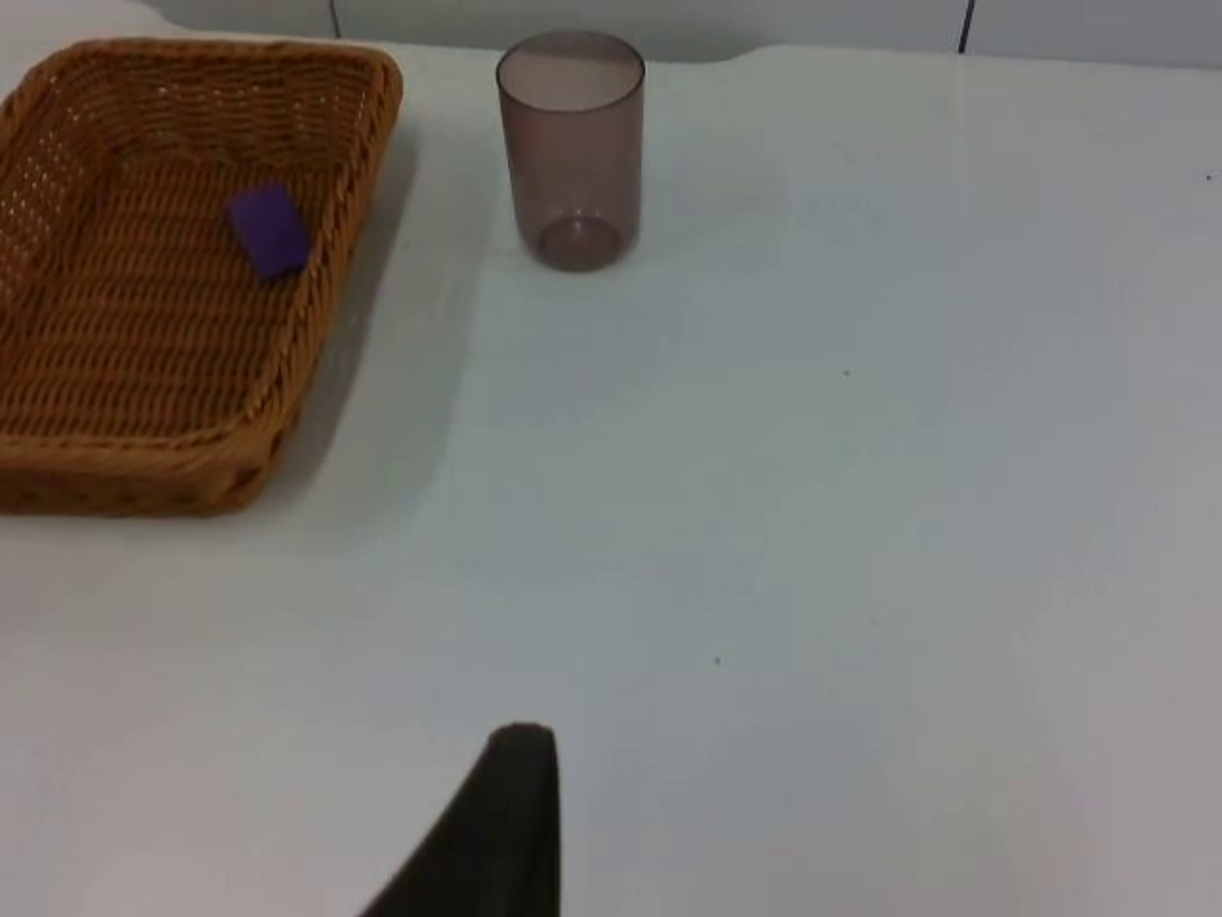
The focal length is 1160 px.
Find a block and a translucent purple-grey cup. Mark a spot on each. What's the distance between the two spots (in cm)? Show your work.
Block: pixel (270, 230), depth ~ 57.3 cm
Translucent purple-grey cup: pixel (569, 151), depth ~ 53.1 cm
Difference in the image plane ~ 15.0 cm
Depth difference = 57.3 - 53.1 = 4.2 cm
Total distance = sqrt(difference in the image plane**2 + depth difference**2) = sqrt(15.0**2 + 4.2**2) = 15.6 cm
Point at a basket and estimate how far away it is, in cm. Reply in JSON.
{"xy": [134, 469], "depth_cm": 45.6}
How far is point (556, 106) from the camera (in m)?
0.581
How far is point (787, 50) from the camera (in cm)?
73.5
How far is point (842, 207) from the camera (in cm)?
62.8
